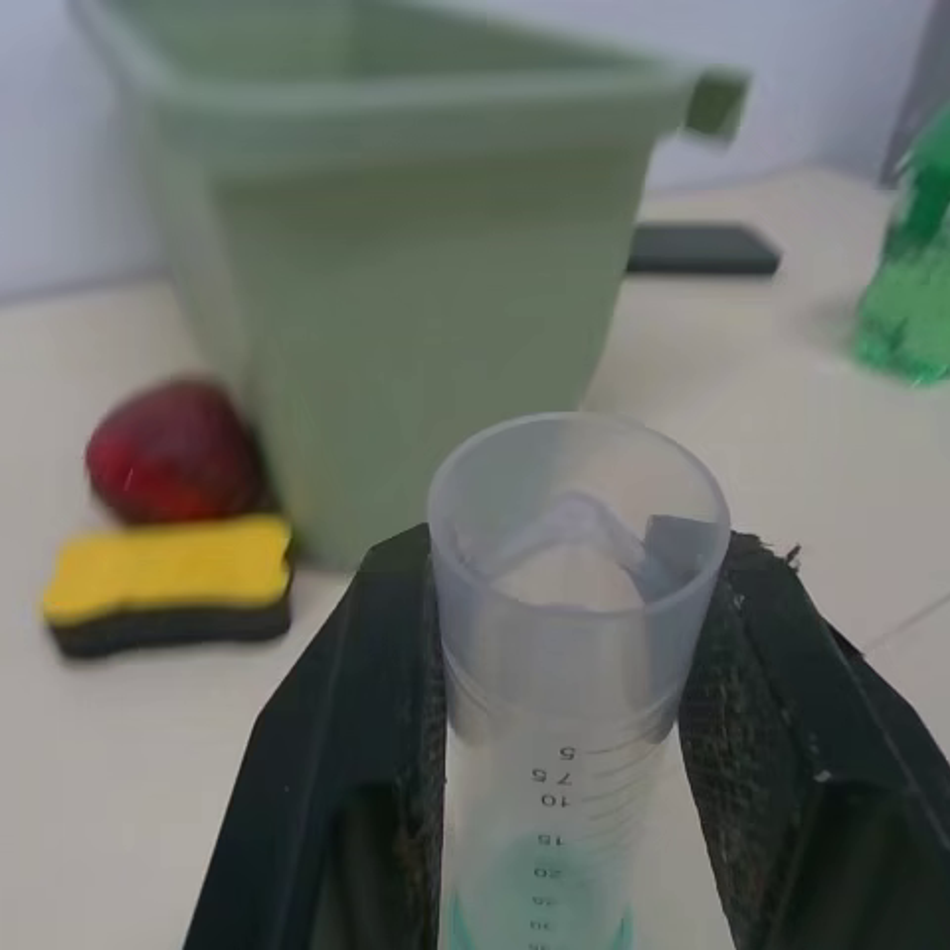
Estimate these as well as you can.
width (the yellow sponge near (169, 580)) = 1.5 in
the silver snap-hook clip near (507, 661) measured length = not in the image
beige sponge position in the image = not visible
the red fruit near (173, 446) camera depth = 9.7 in
